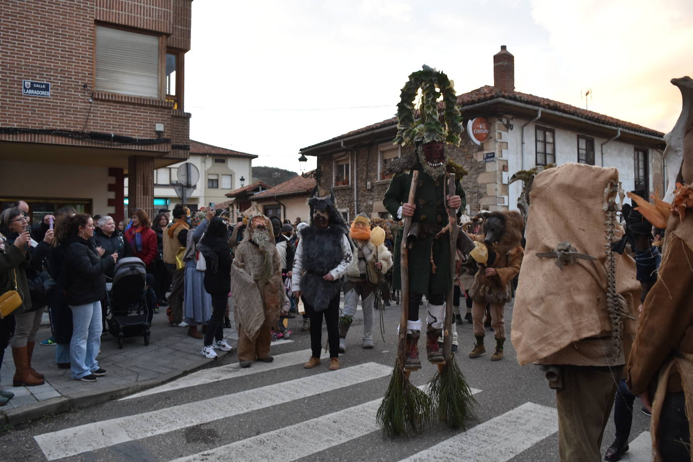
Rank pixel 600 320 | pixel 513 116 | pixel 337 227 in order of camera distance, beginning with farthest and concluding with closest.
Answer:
pixel 513 116 > pixel 337 227 > pixel 600 320

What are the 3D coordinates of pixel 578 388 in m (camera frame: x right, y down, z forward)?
(1.14, 0.77, 2.55)

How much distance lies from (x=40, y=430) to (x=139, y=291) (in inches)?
125

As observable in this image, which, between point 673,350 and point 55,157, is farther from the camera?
point 55,157

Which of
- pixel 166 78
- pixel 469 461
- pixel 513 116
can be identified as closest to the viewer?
pixel 469 461

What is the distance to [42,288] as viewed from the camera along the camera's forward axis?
5543 mm

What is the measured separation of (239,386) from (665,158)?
4861mm

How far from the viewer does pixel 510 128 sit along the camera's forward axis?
60.6 feet

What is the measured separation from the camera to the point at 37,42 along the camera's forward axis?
480 inches

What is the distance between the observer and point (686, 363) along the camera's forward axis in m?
1.84

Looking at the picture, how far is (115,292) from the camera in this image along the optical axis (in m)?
7.54

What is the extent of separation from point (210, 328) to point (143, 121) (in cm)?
832

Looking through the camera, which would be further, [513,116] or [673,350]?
[513,116]

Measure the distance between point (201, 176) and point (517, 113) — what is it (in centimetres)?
4582

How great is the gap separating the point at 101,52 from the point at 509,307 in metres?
11.8

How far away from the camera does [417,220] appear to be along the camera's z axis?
4.54 meters

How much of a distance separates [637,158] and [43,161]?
2398cm

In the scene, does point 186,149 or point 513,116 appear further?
point 513,116

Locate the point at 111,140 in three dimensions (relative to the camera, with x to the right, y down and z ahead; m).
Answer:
(-5.88, -2.26, 12.97)

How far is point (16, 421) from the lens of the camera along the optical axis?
15.3ft

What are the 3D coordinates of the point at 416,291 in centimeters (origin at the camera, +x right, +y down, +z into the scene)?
(60, 52, 445)

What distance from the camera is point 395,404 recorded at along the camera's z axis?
4.16 m

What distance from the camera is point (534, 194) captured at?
2.79 meters
